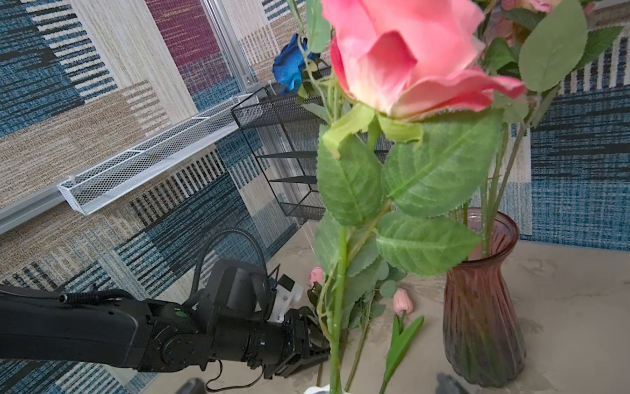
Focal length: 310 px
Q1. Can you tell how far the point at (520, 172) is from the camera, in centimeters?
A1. 58.3 centimeters

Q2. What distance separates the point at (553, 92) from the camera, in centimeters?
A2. 29.9 centimeters

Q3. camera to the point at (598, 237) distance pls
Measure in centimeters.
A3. 54.5 centimeters

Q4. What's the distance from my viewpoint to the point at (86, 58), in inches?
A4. 25.1 inches

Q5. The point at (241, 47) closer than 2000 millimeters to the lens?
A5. Yes

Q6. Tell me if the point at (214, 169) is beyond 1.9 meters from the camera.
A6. No

